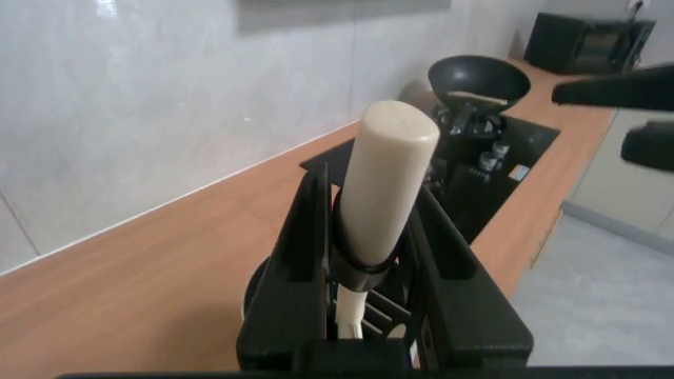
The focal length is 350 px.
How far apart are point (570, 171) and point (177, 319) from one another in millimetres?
932

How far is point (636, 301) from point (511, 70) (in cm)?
124.0

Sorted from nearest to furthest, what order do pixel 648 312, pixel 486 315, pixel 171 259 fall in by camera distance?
1. pixel 486 315
2. pixel 171 259
3. pixel 648 312

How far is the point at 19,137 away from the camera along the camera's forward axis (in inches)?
18.44

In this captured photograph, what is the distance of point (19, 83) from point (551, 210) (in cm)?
93.3

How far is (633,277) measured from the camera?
1.590m

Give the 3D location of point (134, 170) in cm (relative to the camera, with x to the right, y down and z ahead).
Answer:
(-36.7, -4.0, 61.1)

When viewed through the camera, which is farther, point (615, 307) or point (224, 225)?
point (615, 307)

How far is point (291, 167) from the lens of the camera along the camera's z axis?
824mm

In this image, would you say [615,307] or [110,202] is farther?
[615,307]

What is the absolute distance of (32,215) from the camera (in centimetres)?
52.1

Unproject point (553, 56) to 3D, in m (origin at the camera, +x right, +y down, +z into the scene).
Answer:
(1.007, -0.633, 1.576)

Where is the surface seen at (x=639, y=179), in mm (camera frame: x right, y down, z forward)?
(1440, -58, 1604)

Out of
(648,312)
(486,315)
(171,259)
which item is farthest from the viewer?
(648,312)

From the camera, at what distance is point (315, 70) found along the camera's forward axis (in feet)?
2.782

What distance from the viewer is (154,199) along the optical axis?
0.664 meters

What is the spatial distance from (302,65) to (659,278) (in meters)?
1.929

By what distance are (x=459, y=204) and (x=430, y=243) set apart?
0.683 m

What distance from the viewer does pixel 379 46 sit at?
39.19 inches

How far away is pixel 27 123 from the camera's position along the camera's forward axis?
468mm

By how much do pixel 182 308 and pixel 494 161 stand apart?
0.750 metres

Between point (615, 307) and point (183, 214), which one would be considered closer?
point (183, 214)

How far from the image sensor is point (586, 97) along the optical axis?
197mm
